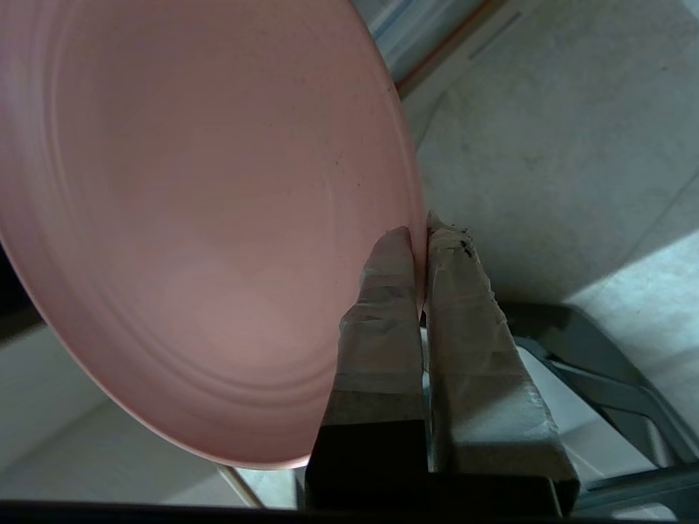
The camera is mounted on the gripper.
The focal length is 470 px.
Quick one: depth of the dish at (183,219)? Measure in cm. 20.3 centimeters
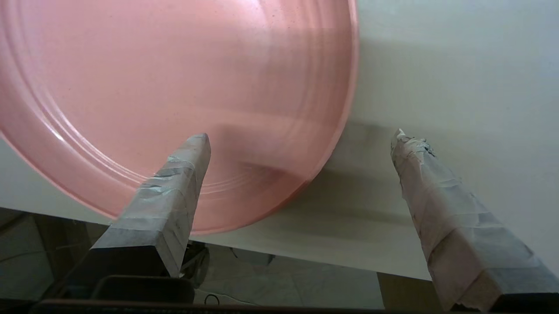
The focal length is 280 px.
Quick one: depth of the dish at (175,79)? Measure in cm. 15.4 centimeters
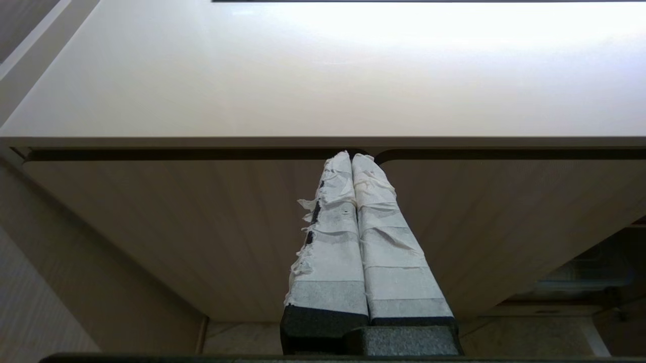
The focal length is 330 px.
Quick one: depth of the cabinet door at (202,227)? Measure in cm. 49.2 centimeters
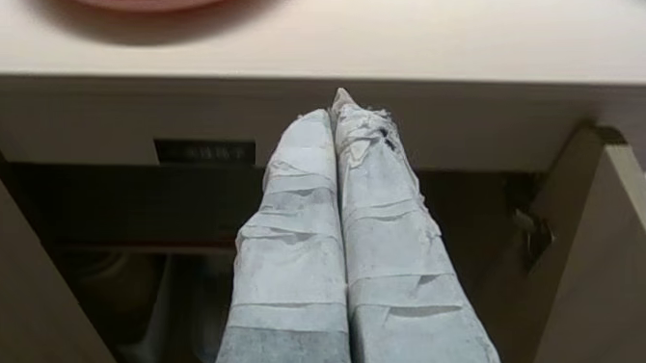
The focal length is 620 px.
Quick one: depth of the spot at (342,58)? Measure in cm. 35.0 centimeters
